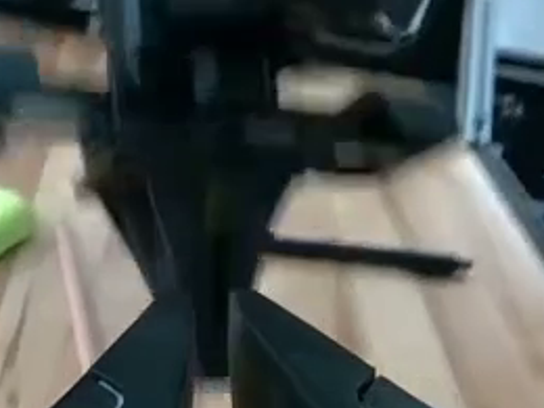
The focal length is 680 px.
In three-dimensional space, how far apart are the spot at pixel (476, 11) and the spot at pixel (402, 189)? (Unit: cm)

It's about 20.5 centimeters.

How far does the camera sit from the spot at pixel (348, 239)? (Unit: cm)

The camera is 42.3 centimeters from the spot at pixel (348, 239).

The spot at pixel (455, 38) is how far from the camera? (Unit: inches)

That's 24.5 inches.

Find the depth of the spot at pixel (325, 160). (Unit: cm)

20.6 centimeters from the camera.

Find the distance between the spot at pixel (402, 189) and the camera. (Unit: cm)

It's roughly 48.8 centimeters from the lens.

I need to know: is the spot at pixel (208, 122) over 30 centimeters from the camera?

no

